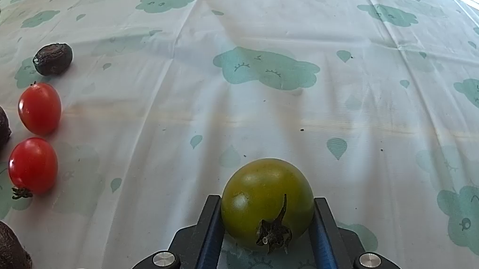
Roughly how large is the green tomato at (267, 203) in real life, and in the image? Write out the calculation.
Physical span ≈ 3.5 cm
Opposite edges: (234, 237), (300, 171)
Apparent span = √((300 − 234)² + (237 − 171)²) = 93 px
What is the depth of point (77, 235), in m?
0.114
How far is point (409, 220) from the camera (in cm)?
12.5
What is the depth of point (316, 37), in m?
0.223
